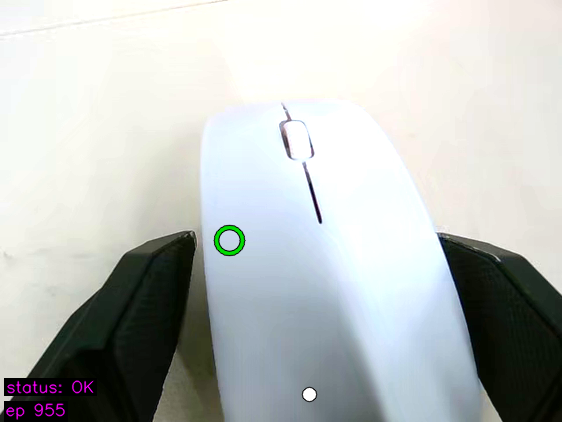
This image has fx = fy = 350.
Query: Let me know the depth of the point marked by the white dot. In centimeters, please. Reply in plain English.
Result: The distance between the lens and the point marked by the white dot is 6.5 cm.
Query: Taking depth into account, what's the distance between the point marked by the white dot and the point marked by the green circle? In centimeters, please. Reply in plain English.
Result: Measured point to point, the point marked by the white dot and the point marked by the green circle are 3.5 cm apart.
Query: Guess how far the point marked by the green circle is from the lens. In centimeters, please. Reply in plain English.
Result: The distance between the lens and the point marked by the green circle is 7.7 cm.
